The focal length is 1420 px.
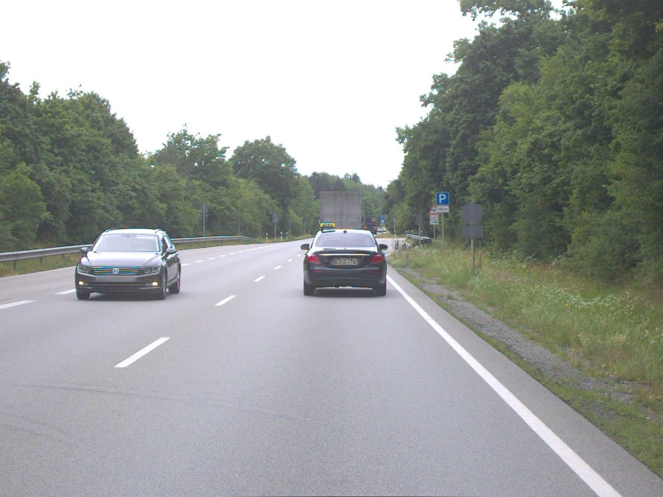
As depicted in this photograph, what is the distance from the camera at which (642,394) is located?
43.6 ft

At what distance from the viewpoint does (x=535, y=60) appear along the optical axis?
77.1 meters

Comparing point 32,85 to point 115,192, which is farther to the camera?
point 115,192

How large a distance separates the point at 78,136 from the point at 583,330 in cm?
6259

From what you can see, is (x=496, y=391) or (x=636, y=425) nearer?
(x=636, y=425)

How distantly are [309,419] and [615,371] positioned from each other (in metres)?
5.04

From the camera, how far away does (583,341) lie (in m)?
18.9

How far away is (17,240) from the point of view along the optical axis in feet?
189

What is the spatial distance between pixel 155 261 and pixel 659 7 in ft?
39.7

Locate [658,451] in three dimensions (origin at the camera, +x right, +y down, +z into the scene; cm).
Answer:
(222, 137, 960)

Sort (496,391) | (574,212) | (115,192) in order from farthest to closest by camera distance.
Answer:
(115,192), (574,212), (496,391)

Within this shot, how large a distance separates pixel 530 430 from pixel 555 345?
829 cm

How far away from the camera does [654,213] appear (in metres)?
31.7

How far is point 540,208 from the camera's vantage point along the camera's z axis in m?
58.3

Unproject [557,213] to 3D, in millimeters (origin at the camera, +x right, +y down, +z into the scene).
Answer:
(9107, -1416, 57030)

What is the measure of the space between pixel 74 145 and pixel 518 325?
5825 centimetres

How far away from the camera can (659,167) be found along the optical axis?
33.6 m

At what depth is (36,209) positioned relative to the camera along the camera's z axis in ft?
218

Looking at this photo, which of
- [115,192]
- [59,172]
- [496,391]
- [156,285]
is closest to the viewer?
[496,391]

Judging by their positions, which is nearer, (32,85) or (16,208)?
(16,208)

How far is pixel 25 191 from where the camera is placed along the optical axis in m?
64.6

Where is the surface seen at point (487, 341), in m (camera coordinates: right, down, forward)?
(2.08, 1.23, 18.93)

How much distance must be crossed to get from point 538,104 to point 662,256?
2698 centimetres
